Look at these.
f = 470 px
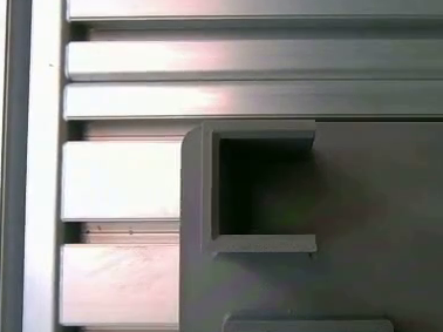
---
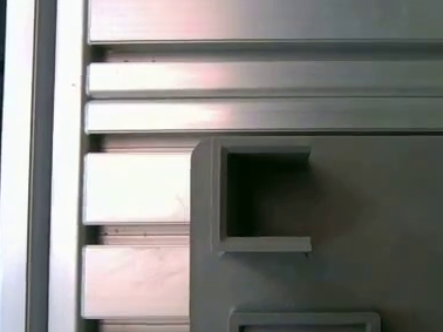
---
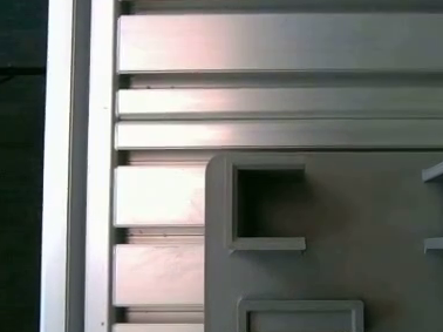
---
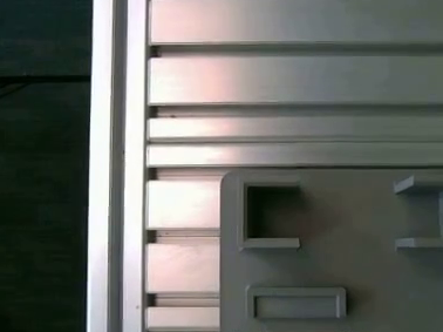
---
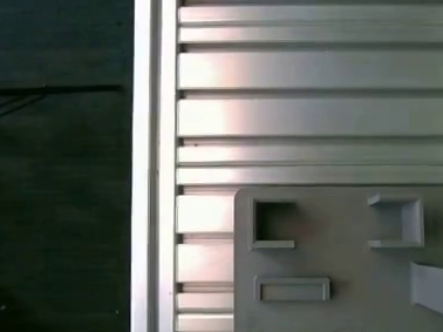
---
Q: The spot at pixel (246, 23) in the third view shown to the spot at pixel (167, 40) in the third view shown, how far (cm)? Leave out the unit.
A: 4.2
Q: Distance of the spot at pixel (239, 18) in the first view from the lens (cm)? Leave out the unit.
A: 19.0
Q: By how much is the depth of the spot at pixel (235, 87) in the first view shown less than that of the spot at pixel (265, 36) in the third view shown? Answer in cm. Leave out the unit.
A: 6.2
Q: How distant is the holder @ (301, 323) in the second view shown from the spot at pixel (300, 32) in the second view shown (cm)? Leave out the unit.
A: 12.4
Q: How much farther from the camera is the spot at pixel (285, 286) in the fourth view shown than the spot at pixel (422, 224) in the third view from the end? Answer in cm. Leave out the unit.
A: 5.2
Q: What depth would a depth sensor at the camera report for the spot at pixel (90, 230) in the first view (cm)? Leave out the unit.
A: 18.9
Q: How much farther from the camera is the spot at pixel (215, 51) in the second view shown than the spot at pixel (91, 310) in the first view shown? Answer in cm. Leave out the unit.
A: 3.4
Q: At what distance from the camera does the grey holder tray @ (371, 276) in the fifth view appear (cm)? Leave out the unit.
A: 35.3
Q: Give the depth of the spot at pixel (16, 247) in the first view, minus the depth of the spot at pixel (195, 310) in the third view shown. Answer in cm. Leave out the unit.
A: -4.2
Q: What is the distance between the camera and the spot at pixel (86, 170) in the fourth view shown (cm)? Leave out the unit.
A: 119.5
